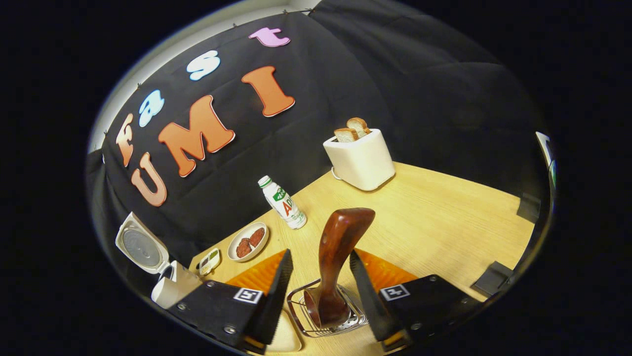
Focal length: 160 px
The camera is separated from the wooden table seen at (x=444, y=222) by 0.21 m.
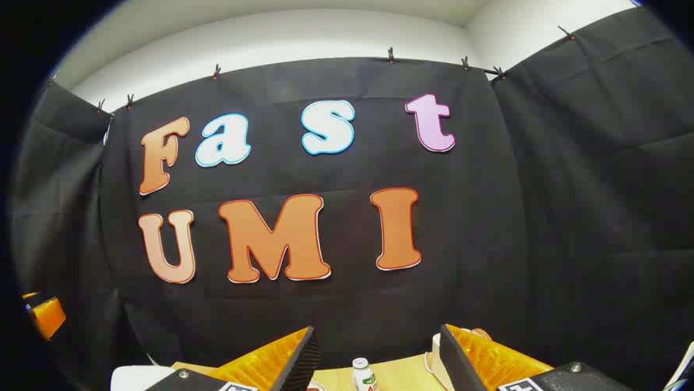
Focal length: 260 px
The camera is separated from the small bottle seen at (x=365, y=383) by 0.43 m.
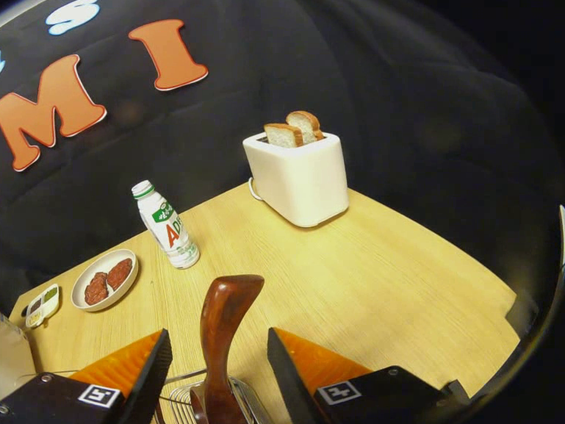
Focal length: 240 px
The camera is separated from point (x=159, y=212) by 0.34 m.
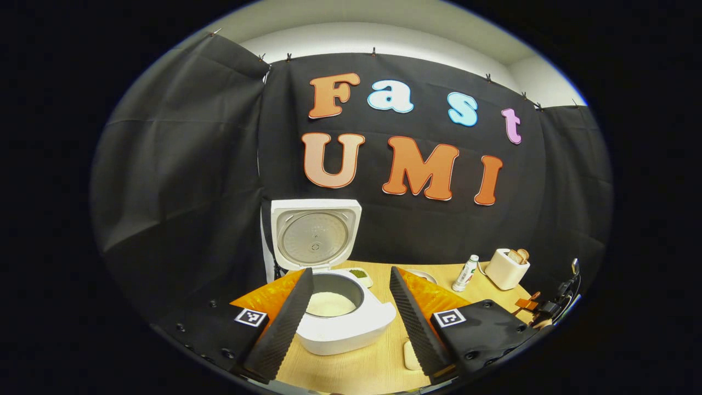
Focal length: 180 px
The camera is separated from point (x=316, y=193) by 0.91 m.
